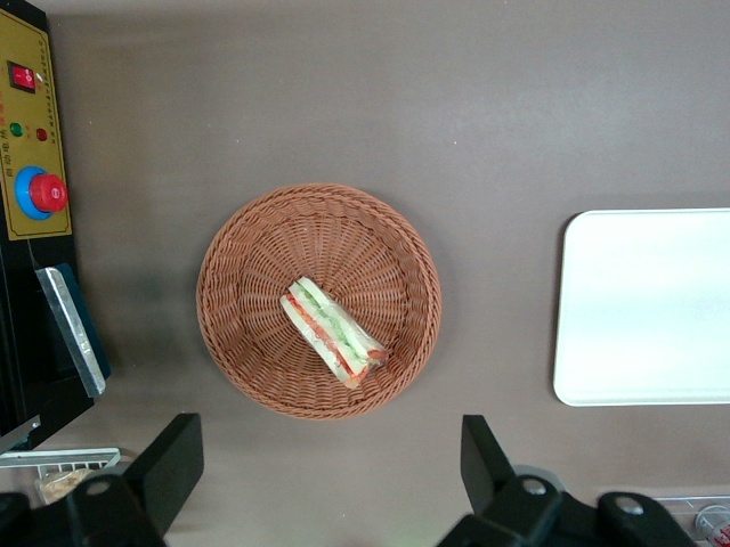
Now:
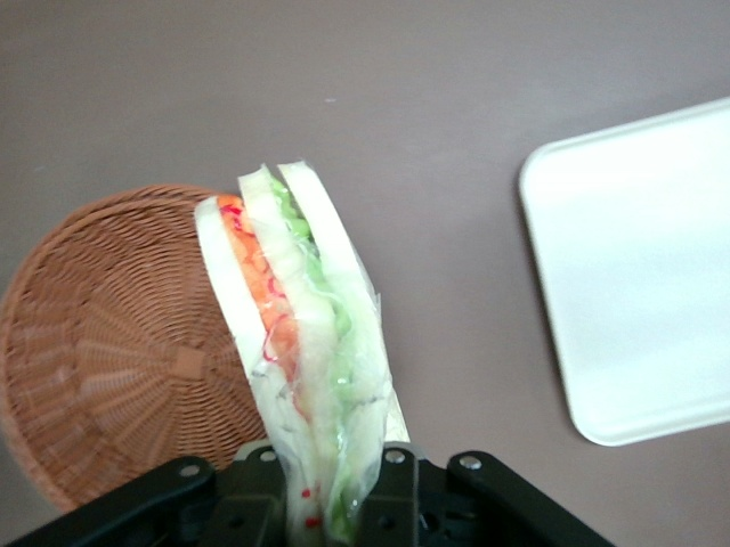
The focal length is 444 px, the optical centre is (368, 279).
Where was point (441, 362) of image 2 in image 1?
[481, 333]
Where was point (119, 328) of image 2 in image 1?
[276, 266]
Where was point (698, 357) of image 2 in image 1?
[641, 364]
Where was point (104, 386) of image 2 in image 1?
[257, 302]
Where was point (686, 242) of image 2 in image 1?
[657, 292]
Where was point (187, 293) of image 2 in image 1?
[329, 253]
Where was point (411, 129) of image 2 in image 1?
[505, 176]
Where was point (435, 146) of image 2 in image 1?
[517, 191]
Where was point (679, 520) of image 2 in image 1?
[596, 455]
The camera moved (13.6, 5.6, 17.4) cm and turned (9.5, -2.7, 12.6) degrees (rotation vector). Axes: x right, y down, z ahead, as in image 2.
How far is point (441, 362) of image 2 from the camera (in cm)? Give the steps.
In image 1: (481, 333)
Lens distortion: small
With the camera's turn undone = (481, 333) rotated by (-9.5, 2.7, -12.6) degrees = (525, 381)
Disparity in x = 525 − 441 = 84 px
Pixels from centre = 525 − 368 = 157 px
Depth = (focal length × move right − pixels from centre × move ahead) / disparity = (444 × 13.6 − 157 × 17.4) / 84 = (6038.4 − 2731.8) / 84 = 3306.6 / 84 = 39.4 cm
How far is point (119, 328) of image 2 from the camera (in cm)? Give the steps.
In image 1: (276, 266)
Lens distortion: small
With the camera's turn undone = (276, 266) rotated by (-9.5, 2.7, -12.6) degrees = (304, 358)
Disparity in x = 304 − 119 = 185 px
Pixels from centre = 304 − 368 = -64 px
Depth = (focal length × move right − pixels from centre × move ahead) / disparity = (444 × 13.6 − (-64) × 17.4) / 185 = (6038.4 − (-1113.6)) / 185 = 7152 / 185 = 38.7 cm
